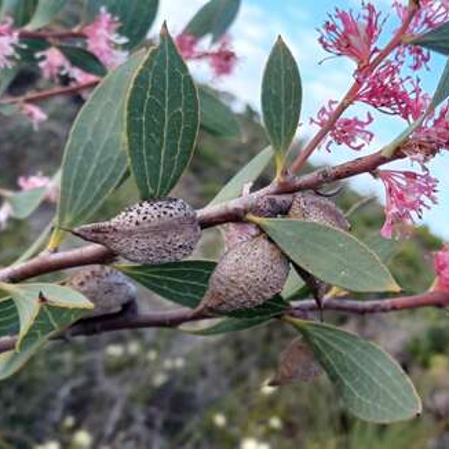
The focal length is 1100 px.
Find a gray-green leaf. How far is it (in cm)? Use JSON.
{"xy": [97, 148], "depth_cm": 27.5}
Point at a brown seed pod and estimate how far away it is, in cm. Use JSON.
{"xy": [148, 232], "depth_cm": 25.0}
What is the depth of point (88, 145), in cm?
27.5
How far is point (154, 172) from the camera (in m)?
0.258
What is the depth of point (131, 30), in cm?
38.8
